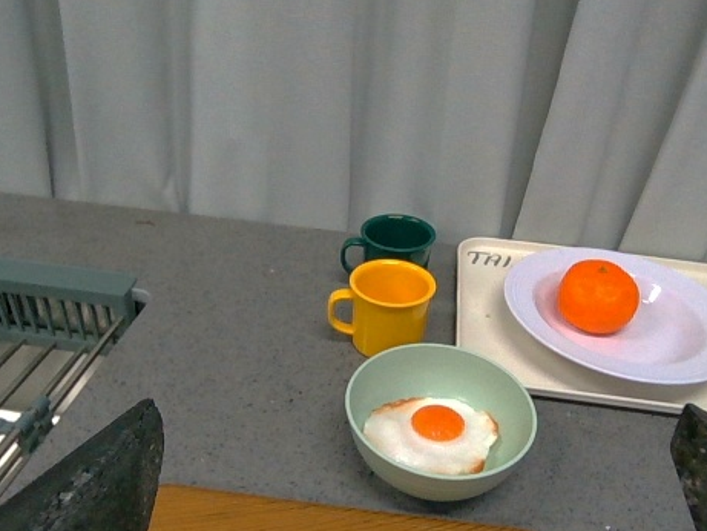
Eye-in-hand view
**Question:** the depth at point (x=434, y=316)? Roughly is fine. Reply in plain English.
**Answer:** From the viewpoint of this photo, point (x=434, y=316) is 25 inches away.

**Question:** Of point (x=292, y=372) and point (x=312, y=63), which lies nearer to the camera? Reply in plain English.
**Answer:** In the depth comparison of point (x=292, y=372) and point (x=312, y=63), the closer one is point (x=292, y=372).

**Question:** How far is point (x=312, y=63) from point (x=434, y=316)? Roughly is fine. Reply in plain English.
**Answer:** Measured point to point, point (x=312, y=63) and point (x=434, y=316) are 12 inches apart.

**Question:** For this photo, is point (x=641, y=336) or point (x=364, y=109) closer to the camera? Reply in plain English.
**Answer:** Depth-wise, of point (x=641, y=336) and point (x=364, y=109), the nearer is point (x=641, y=336).

